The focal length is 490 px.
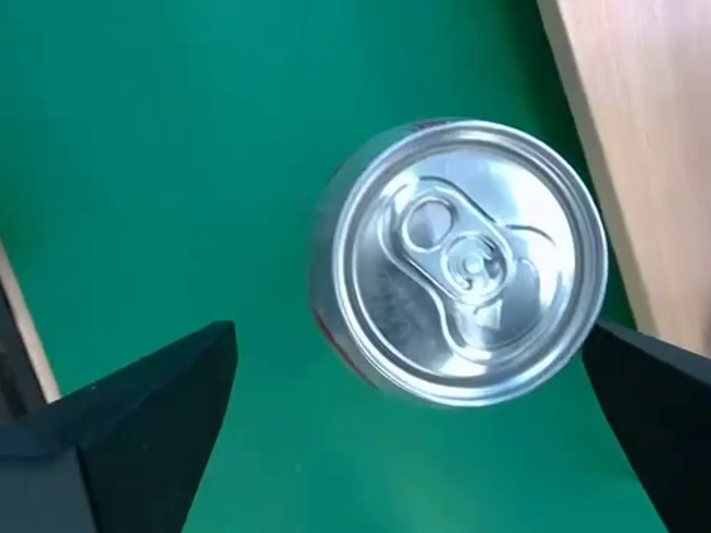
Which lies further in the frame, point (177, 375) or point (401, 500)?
point (401, 500)

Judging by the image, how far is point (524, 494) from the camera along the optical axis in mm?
219

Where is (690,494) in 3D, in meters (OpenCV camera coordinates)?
(0.054, 0.037, 0.075)

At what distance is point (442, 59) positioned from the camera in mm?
213

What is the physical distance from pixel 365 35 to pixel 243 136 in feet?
0.23

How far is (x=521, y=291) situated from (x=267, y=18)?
0.17 meters

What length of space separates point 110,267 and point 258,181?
0.233 ft

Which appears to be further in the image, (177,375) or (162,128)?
(162,128)

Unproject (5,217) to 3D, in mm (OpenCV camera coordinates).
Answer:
(-143, -20, 204)

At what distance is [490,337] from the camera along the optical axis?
0.383ft

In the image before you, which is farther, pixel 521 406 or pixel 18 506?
pixel 521 406

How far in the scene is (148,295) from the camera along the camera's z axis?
0.21m

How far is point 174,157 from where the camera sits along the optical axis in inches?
8.19

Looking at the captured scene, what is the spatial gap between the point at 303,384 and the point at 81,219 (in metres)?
0.12

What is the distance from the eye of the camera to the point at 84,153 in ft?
0.68

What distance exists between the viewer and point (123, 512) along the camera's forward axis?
6.9 centimetres

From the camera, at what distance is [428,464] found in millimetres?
216

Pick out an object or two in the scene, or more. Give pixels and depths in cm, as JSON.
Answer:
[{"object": "upright silver can", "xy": [458, 262], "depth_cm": 11.6}, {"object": "shelf", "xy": [710, 162], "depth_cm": 17.3}]
